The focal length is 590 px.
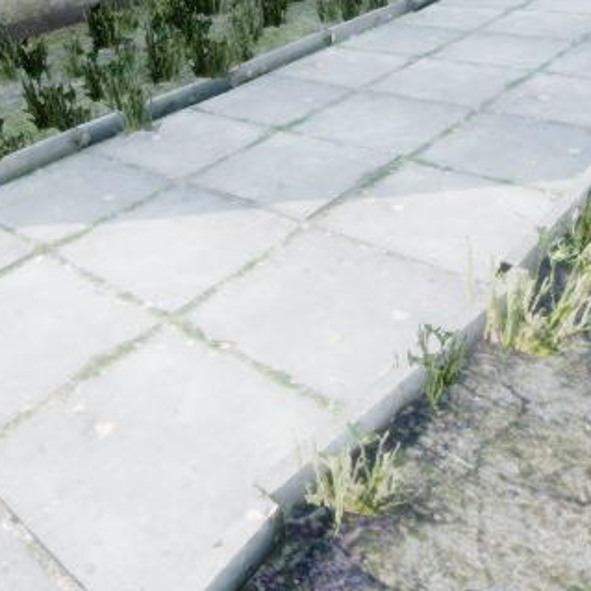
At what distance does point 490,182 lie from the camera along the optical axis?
3511 mm

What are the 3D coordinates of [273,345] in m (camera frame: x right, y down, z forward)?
(-0.10, 0.21, 2.41)

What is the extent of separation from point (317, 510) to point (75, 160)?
3.22 meters

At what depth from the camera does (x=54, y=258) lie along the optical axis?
3015 mm

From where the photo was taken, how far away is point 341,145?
4.00 meters

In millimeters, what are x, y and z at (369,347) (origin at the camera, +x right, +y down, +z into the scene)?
(280, 213, 2382)

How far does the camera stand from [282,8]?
7377mm

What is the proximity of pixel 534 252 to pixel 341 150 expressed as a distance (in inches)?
64.2

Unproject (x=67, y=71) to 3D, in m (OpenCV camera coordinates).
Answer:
(-2.22, -2.14, 5.63)

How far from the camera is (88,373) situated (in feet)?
7.52

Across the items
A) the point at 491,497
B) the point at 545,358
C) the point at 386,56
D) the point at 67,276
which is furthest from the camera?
the point at 386,56

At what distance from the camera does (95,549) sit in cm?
167

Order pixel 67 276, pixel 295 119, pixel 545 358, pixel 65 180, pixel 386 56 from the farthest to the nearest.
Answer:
pixel 386 56, pixel 295 119, pixel 65 180, pixel 67 276, pixel 545 358

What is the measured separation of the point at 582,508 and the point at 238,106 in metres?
3.91

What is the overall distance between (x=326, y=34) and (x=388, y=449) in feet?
16.7

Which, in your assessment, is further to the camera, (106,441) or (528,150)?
(528,150)

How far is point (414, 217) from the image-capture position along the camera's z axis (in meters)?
3.22

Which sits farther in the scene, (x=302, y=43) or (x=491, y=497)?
(x=302, y=43)

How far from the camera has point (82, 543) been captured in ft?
5.53

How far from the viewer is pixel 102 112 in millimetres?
4867

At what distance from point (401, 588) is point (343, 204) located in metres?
2.20

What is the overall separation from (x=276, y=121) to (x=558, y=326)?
273 centimetres

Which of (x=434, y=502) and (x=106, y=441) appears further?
(x=106, y=441)
